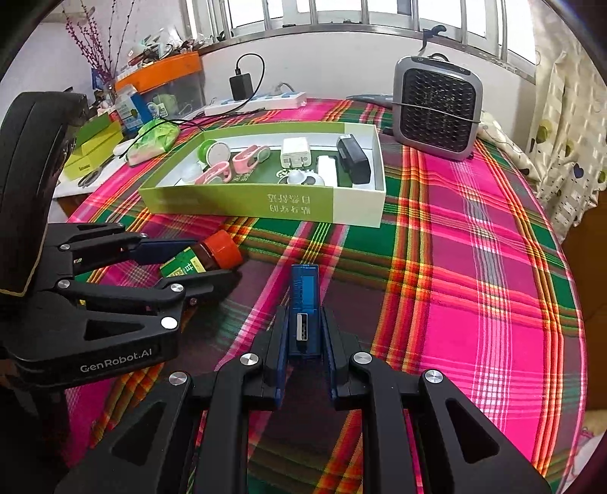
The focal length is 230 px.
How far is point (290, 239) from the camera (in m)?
0.176
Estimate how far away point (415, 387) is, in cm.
6.4
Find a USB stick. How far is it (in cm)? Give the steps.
Location: (303, 300)
Endpoints: (290, 311), (320, 311)
Apparent span = 320 − 290 = 30 px
Physical span ≈ 1.5 cm
Depth = focal length × physical span ÷ apparent span = 230 × 1.5 ÷ 30 = 11.5 cm
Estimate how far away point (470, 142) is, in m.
0.210
